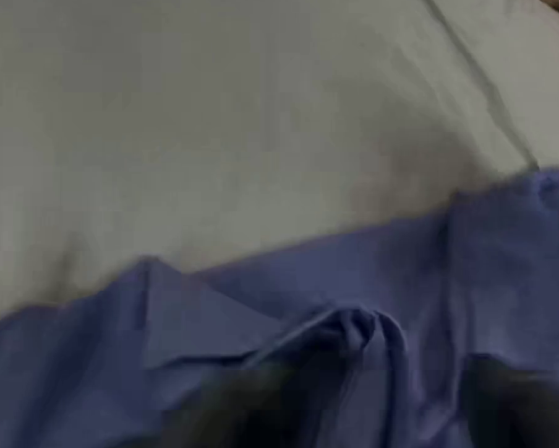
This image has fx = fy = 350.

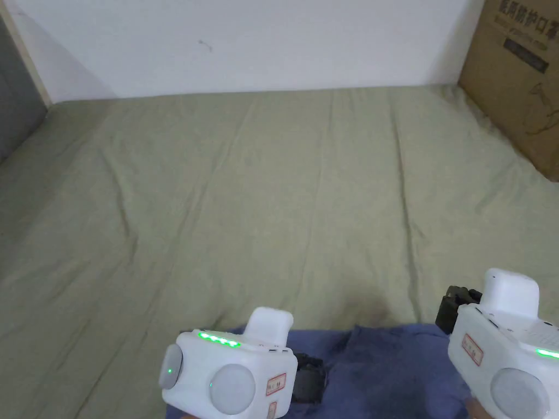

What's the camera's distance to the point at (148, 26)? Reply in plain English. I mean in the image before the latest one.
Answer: Approximately 0.291 metres.
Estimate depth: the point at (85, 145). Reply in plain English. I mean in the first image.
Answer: That's 0.218 metres.
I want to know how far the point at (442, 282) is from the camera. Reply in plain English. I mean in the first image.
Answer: Its depth is about 0.173 metres.
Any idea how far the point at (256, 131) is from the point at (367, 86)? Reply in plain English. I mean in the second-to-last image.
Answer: ~0.102 metres
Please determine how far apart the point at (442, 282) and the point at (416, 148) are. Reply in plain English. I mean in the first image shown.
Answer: Roughly 0.104 metres in a straight line.
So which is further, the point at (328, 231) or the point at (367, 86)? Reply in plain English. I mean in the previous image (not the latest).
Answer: The point at (367, 86) is farther.
